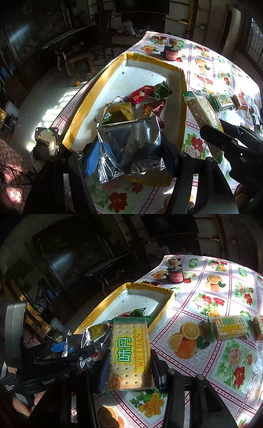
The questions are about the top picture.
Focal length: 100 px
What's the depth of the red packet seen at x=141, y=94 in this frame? In camera coordinates, the red packet seen at x=141, y=94 has a depth of 8 inches.
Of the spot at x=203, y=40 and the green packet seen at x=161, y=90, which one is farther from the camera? Between the green packet seen at x=161, y=90 and the spot at x=203, y=40, the object deeper in the scene is the spot at x=203, y=40.
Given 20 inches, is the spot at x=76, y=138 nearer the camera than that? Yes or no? Yes.
